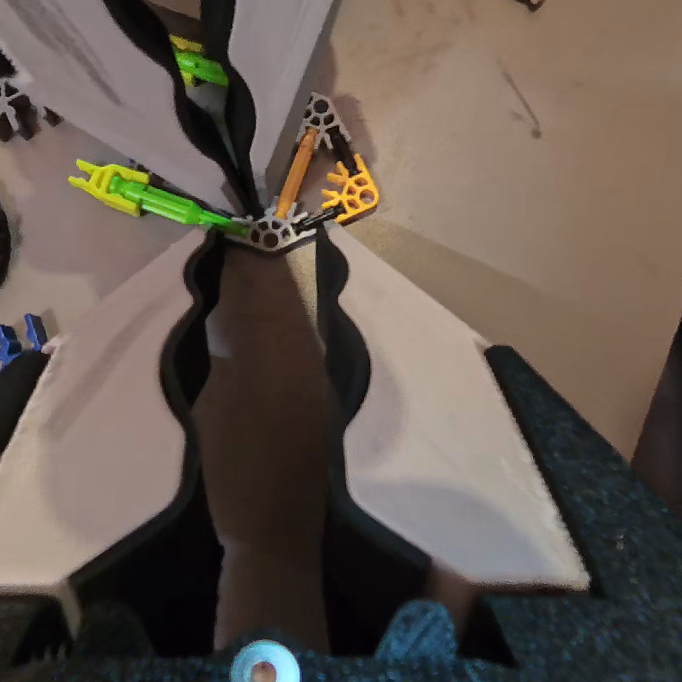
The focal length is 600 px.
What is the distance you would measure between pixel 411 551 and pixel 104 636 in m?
0.03

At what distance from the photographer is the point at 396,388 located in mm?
89

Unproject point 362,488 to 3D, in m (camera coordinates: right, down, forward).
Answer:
(0.002, 0.018, 0.075)

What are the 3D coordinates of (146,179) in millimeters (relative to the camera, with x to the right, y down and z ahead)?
(-51, -41, 145)

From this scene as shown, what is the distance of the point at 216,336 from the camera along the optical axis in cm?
14.8

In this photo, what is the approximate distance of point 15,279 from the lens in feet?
0.48

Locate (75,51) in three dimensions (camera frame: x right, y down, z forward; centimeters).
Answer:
(-4.2, -4.6, 8.7)

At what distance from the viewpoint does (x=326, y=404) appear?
0.486 feet

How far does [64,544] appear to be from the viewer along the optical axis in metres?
0.07

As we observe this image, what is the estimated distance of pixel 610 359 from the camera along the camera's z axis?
0.15 m

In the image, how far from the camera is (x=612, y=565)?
2.74 inches

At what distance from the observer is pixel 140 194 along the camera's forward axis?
14.3cm

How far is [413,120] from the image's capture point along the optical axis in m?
0.16
